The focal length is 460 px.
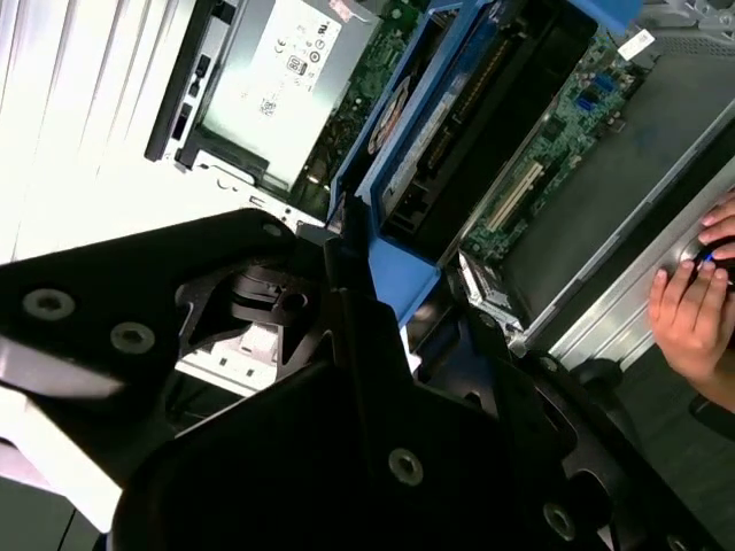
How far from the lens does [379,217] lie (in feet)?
0.476

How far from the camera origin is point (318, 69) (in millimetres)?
300

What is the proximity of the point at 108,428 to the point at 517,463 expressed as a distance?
63mm

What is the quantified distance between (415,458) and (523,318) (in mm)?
369

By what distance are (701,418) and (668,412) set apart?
3.545 feet

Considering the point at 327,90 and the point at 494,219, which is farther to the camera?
the point at 494,219

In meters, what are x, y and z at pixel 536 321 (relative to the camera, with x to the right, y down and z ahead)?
(0.147, 0.042, 0.389)

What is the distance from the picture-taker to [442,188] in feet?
0.453

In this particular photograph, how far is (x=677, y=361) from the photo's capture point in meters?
0.587

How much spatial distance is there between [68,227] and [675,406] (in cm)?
199.7

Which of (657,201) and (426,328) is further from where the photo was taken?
(657,201)

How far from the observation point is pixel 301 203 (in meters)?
0.350

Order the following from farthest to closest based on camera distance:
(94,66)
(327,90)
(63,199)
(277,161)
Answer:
(63,199) > (94,66) > (277,161) > (327,90)

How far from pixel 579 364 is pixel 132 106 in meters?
0.635

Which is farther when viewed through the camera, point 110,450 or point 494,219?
point 494,219

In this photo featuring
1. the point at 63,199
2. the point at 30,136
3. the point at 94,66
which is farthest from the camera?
the point at 63,199

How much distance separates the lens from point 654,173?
0.361 m

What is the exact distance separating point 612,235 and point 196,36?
32.7 cm

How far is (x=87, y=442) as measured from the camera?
0.198 feet

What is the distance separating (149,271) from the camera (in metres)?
0.079

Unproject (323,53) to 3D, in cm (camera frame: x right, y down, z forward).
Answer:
(-2.8, -14.4, 29.5)

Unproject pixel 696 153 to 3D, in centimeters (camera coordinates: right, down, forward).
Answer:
(23.5, -8.5, 31.9)

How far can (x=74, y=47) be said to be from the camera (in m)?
0.432
